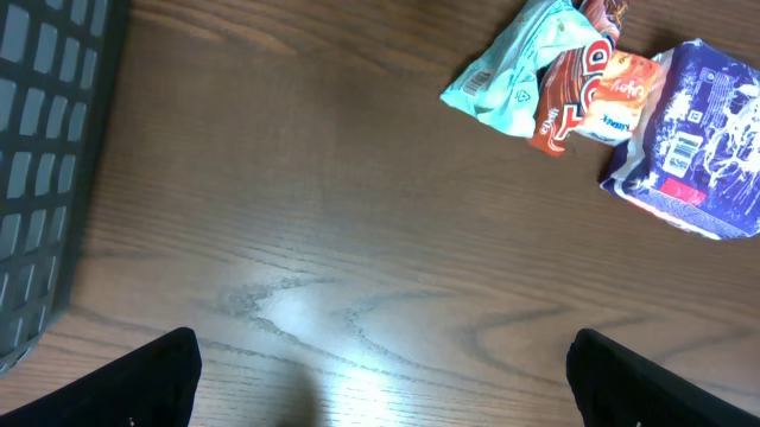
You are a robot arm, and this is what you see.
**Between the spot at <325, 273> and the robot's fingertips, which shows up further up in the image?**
The spot at <325, 273>.

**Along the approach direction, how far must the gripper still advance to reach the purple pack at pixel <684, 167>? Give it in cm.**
About 22.2 cm.

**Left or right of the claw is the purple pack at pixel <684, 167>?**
Right.

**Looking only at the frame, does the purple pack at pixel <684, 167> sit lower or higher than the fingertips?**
Higher.

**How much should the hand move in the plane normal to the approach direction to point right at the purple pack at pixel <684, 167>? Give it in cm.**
Right: 24.2 cm, then down: 2.9 cm.

